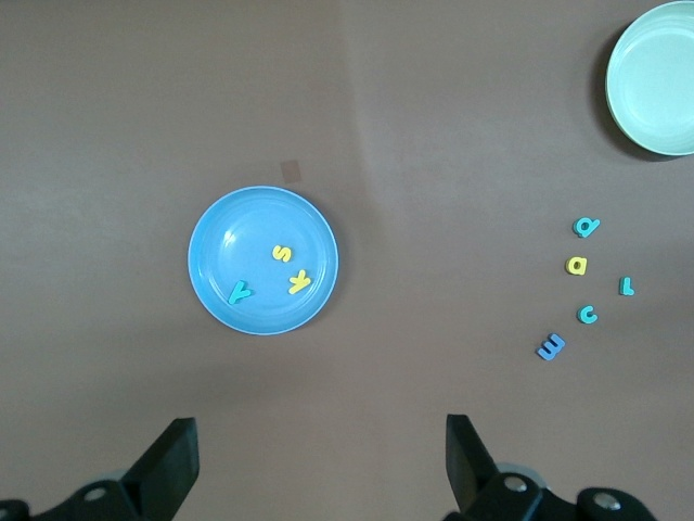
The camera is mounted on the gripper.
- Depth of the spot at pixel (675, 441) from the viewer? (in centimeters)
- about 61.3 centimetres
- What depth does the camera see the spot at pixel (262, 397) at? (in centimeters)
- about 59.4 centimetres
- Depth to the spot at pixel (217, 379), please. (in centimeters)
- about 59.0 centimetres
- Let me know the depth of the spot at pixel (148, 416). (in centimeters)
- about 59.2 centimetres
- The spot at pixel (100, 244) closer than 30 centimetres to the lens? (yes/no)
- no
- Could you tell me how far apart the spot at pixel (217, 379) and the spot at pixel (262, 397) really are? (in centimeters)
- about 6.9 centimetres
